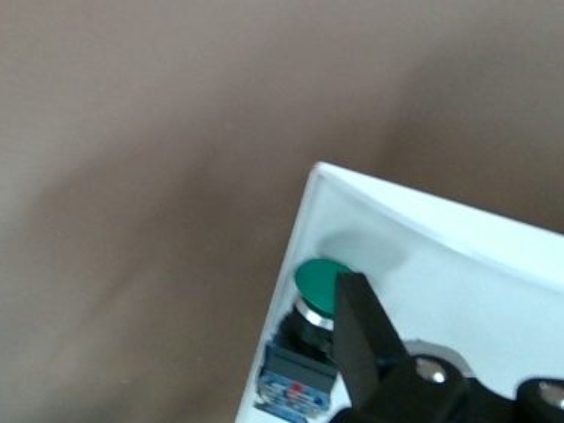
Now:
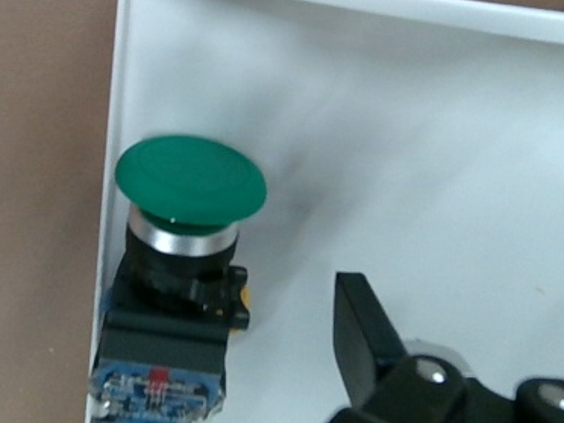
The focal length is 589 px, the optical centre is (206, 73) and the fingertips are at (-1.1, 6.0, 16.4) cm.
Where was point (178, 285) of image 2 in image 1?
[317, 342]
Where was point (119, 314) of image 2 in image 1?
[280, 349]
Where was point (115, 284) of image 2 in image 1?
[280, 333]
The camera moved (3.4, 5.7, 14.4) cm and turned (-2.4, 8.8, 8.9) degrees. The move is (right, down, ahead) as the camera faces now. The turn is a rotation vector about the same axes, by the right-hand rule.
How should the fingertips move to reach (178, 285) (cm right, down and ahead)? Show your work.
In image 1: (317, 342)
Lens distortion: small
Corrected for the turn = (317, 342) rotated by (2.4, -8.8, -8.9) degrees = (261, 295)
Disparity in x = 261 - 178 = 83 px
Pixels from centre = 261 - 206 = 55 px
Depth = (focal length * move right - pixels from centre * move ahead) / disparity = (589 * 3.4 - 55 * 14.4) / 83 = (2002.6 - 792) / 83 = 1210.6 / 83 = 14.6 cm
Right of the camera = (x - centre x) * depth / focal length = (178 - 206) * 14.6 / 589 = -0.7 cm
Down from the camera = (y - centre y) * depth / focal length = (285 - 73) * 14.6 / 589 = 5.3 cm
From the fingertips = (right, down, depth) - fingertips = (-0.7, 5.3, 14.6) - (-1.1, 6.0, 16.4) = (0.4, -0.7, -1.8) cm
Between the fingers? yes
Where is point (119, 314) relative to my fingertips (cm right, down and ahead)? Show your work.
In image 1: (280, 349)
Lens distortion: small
Corrected for the turn = (280, 349) rotated by (2.4, -8.8, -8.9) degrees = (228, 309)
Disparity in x = 228 - 119 = 109 px
Pixels from centre = 228 - 206 = 22 px
Depth = (focal length * move right - pixels from centre * move ahead) / disparity = (589 * 3.4 - 22 * 14.4) / 109 = (2002.6 - 316.8) / 109 = 1685.8 / 109 = 15.5 cm
Right of the camera = (x - centre x) * depth / focal length = (119 - 206) * 15.5 / 589 = -2.3 cm
Down from the camera = (y - centre y) * depth / focal length = (314 - 73) * 15.5 / 589 = 6.3 cm
From the fingertips = (right, down, depth) - fingertips = (-2.3, 6.3, 15.5) - (-1.1, 6.0, 16.4) = (-1.2, 0.3, -0.9) cm
Between the fingers? yes
